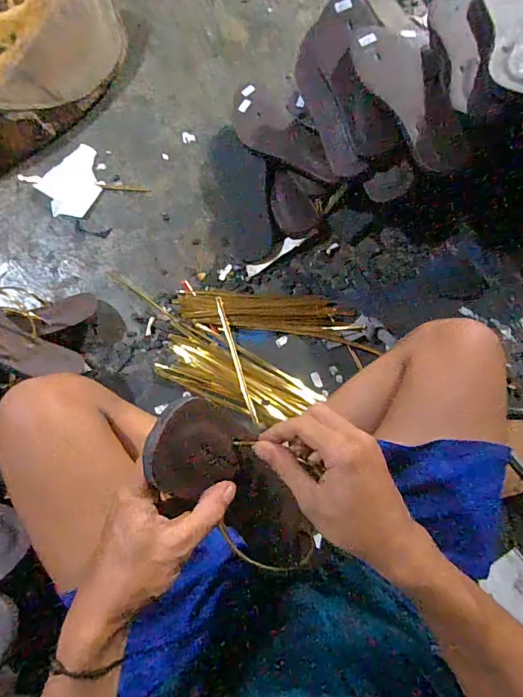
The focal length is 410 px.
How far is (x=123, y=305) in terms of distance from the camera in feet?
2.197

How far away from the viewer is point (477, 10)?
20.76 inches

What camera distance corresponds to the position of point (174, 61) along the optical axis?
0.825m

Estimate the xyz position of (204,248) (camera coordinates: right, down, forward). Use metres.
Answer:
(-0.099, -0.173, 0.699)

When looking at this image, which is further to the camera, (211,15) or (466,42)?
(211,15)

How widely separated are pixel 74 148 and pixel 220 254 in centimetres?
33.8

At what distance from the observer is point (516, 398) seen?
629 millimetres

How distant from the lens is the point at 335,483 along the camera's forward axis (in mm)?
303

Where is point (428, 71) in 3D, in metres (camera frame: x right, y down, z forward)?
(0.228, -0.381, 0.543)

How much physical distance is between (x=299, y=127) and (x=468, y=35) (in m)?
0.254

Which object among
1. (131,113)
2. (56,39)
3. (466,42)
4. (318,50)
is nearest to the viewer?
(466,42)

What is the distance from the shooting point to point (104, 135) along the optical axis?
74.1cm

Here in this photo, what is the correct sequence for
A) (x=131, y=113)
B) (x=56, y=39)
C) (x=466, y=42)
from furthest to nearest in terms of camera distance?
(x=131, y=113)
(x=56, y=39)
(x=466, y=42)

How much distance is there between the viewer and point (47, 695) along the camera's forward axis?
0.271 meters

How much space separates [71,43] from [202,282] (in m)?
0.486

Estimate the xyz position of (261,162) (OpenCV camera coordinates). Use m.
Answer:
(-0.001, -0.317, 0.683)

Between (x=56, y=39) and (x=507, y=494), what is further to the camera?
(x=56, y=39)

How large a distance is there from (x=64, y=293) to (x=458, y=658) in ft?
2.209

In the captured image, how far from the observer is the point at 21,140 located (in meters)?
0.693

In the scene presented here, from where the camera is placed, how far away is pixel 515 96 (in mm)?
499

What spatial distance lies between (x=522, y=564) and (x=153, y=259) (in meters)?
0.710

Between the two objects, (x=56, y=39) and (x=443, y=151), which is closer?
(x=443, y=151)

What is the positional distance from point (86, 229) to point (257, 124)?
338 millimetres
